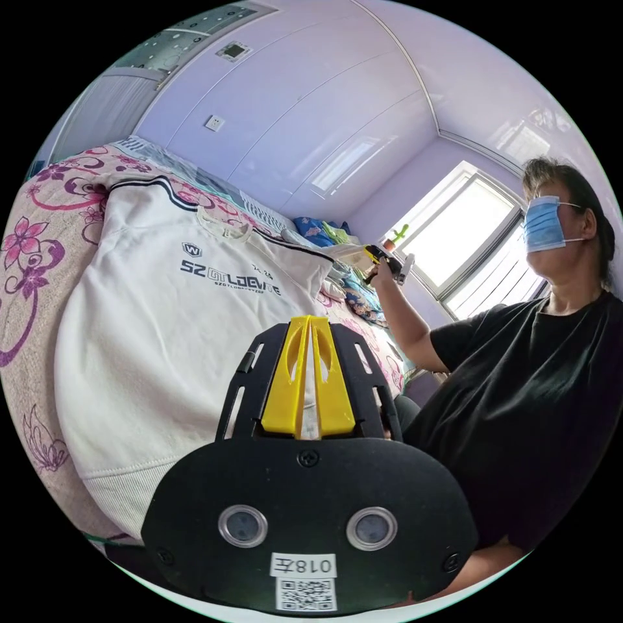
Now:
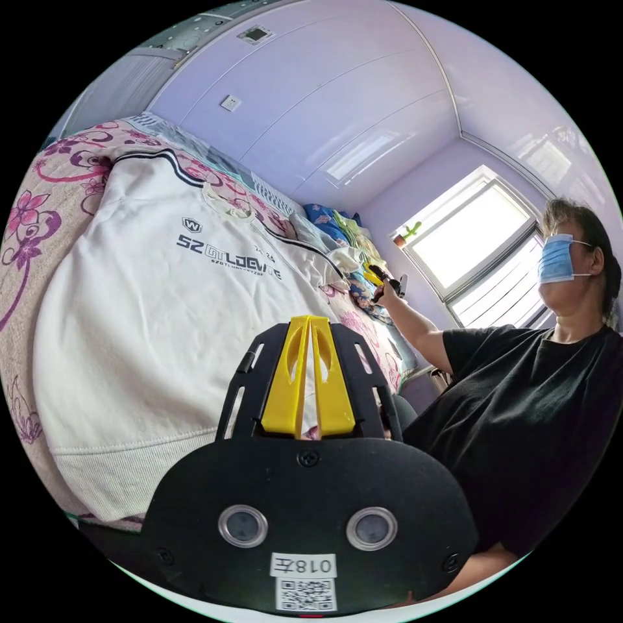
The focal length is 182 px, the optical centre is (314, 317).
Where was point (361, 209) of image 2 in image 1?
[349, 218]
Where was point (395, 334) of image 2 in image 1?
[394, 337]
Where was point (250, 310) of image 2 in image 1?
[256, 327]
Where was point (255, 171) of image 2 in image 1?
[243, 190]
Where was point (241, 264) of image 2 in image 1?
[242, 284]
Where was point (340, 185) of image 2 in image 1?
[326, 196]
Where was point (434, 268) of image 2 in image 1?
[425, 269]
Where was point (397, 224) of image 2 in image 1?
[385, 229]
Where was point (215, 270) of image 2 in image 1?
[219, 291]
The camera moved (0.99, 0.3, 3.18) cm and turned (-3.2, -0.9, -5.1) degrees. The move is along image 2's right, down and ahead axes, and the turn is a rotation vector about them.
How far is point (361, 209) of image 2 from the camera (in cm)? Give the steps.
In image 1: (349, 218)
Lens distortion: too large to triangulate
Estimated depth ~ 221.3 cm
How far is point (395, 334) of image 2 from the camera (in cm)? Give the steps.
In image 1: (394, 337)
Lens distortion: small
Corrected for the turn = (394, 337) rotated by (3.2, 0.9, 5.1) degrees = (395, 334)
Parallax in x = 395 - 395 = 0 px, too small to triangulate
Estimated depth ~ 165.8 cm
